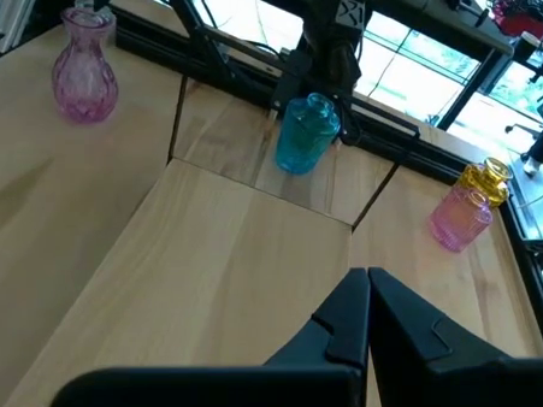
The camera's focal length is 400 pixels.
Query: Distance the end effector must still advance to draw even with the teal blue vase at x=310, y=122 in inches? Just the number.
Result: 15.2
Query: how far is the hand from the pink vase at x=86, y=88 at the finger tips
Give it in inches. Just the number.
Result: 16.2
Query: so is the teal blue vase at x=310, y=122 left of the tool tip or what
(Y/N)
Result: Y
